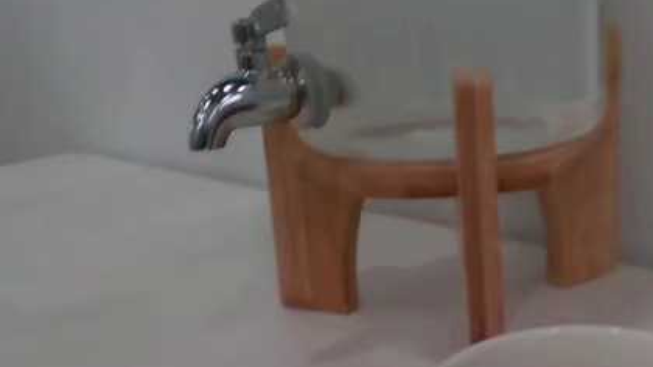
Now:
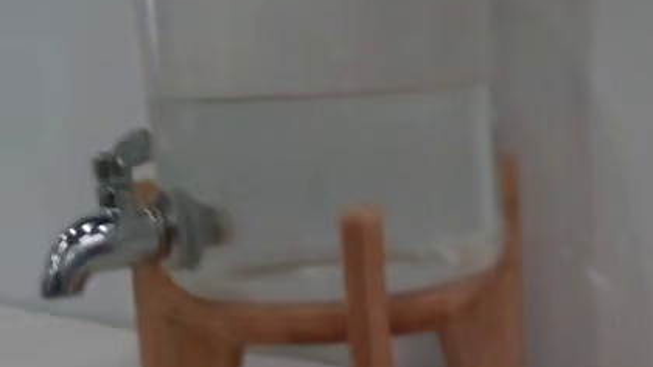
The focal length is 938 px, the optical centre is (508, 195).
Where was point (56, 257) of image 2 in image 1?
[201, 115]
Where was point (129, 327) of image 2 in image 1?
[252, 184]
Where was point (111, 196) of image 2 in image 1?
[248, 59]
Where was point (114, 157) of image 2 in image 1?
[251, 23]
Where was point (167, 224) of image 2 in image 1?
[297, 86]
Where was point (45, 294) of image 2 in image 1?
[193, 147]
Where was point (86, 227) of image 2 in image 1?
[226, 88]
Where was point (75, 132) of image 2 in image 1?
[198, 0]
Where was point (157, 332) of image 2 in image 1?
[285, 185]
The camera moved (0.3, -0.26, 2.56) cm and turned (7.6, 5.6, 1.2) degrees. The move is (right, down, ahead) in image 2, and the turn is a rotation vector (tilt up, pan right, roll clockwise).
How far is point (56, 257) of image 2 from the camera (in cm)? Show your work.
Same point in image 1: (201, 115)
Lens distortion: too large to triangulate
Depth ≈ 35.5 cm
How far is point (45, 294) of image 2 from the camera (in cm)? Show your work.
Same point in image 1: (193, 147)
Lens distortion: too large to triangulate
Depth ≈ 35.3 cm
